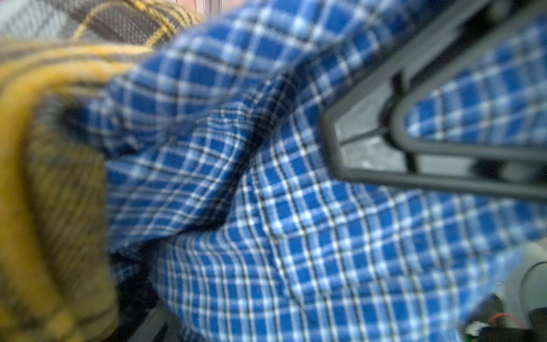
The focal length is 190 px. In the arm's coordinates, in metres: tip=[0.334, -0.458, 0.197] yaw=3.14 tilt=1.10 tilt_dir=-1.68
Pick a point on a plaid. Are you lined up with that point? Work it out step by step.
Plaid: at (287, 254)
Spot straight below the gripper: (267, 286)
Gap right in the image ≈ -0.003 m
Gap up in the image ≈ 0.001 m
Image right, in the arm's axes = (cos(yaw), sin(yaw)) = (cos(3.14), sin(3.14)) = (-1.000, 0.002)
Image up, in the arm's axes = (-sin(yaw), cos(yaw)) = (-0.002, -1.000)
Move = gap right * image right + gap up * image up = -0.003 * (-1.000, 0.002) + 0.001 * (-0.002, -1.000) = (0.003, -0.001) m
Target = tip + move = (0.334, -0.458) + (0.003, -0.001) = (0.337, -0.459) m
Distance to move = sqrt(0.003^2 + (-0.001)^2) = 0.003 m
Lined up (within 0.02 m)? 0.003 < 0.02, so yes
